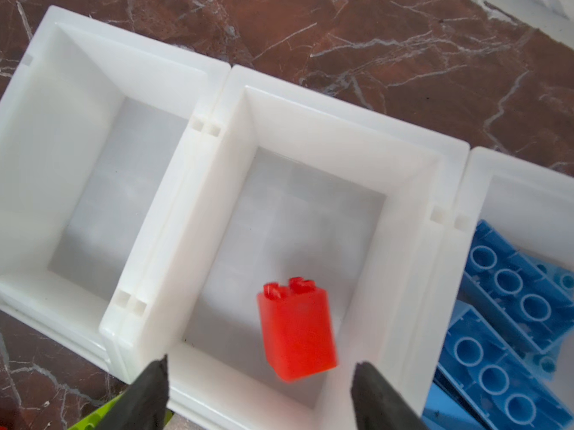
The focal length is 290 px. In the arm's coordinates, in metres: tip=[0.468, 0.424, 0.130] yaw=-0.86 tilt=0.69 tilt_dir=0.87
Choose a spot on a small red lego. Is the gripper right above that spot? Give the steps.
Small red lego: pixel (298, 333)
Spot straight below the gripper: (268, 335)
Gap right in the image: about 0.016 m
Gap up in the image: about 0.002 m
Image right, in the arm's axes = (cos(yaw), sin(yaw)) = (cos(-0.86), sin(-0.86)) = (0.652, -0.758)
Image up, in the arm's axes = (-sin(yaw), cos(yaw)) = (0.758, 0.652)
Move = gap right * image right + gap up * image up = 0.016 * (0.652, -0.758) + 0.002 * (0.758, 0.652) = (0.012, -0.011) m
Goal = tip + move = (0.468, 0.424) + (0.012, -0.011) = (0.480, 0.413) m
Length of the move = sqrt(0.012^2 + (-0.011)^2) = 0.016 m
Lined up (within 0.02 m)? 0.016 < 0.02, so yes
